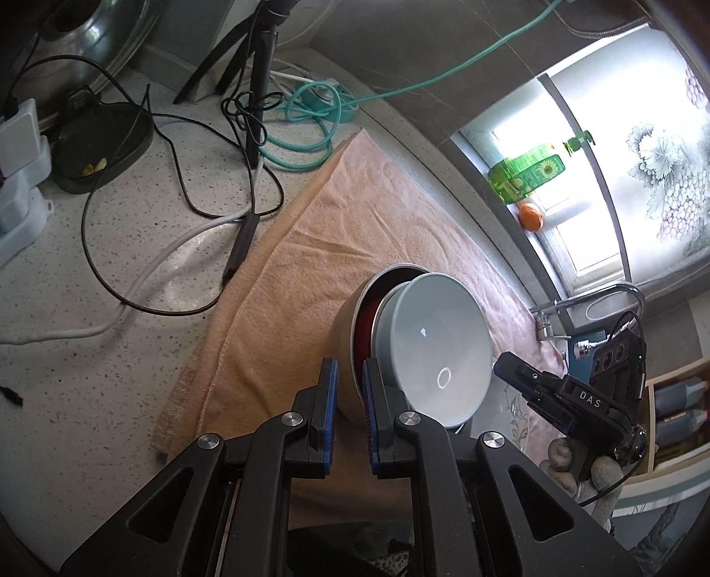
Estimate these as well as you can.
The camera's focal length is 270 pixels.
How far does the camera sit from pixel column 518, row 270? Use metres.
0.650 meters
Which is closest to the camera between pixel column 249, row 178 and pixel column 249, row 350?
Pixel column 249, row 350
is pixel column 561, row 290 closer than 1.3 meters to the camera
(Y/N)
Y
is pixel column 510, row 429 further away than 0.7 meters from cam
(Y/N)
N
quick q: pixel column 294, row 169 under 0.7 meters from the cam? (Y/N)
Y
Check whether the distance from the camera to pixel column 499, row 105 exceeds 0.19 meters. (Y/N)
Y
